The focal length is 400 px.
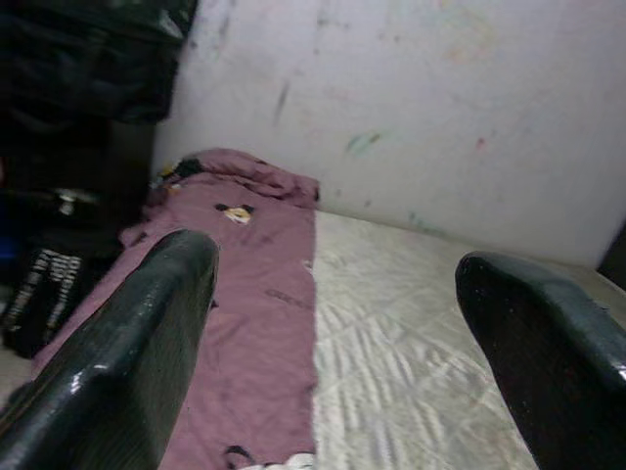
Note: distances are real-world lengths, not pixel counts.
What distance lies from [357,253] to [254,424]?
0.733m

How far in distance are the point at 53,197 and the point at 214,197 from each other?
42.5cm

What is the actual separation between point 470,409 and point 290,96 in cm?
106.7

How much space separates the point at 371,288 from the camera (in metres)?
1.052

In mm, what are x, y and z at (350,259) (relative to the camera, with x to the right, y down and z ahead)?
(103, 75, 1176)

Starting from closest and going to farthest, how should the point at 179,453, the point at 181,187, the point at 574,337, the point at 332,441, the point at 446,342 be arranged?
the point at 574,337 → the point at 179,453 → the point at 332,441 → the point at 446,342 → the point at 181,187

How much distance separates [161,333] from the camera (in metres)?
0.066

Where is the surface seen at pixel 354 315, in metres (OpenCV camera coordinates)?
(0.089, 0.186, 0.917)

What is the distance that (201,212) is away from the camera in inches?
44.39

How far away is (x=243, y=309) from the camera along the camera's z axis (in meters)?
0.794

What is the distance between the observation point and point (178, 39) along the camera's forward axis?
3.940ft

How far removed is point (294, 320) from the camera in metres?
0.808

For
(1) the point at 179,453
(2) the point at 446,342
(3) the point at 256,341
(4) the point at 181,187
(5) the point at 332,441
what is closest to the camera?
(1) the point at 179,453

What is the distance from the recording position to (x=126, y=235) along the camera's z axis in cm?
120.3

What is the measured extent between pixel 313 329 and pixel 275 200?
63.1cm

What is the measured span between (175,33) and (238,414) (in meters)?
1.133

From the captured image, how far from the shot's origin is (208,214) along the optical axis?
1.135 m

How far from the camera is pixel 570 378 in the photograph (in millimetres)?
64

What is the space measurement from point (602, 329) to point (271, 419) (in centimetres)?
58.4

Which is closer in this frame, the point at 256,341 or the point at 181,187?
the point at 256,341

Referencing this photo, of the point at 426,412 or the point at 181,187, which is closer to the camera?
the point at 426,412

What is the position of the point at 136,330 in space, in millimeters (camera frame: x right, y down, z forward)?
(-28, 15, 61)

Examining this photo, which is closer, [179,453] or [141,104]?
[179,453]
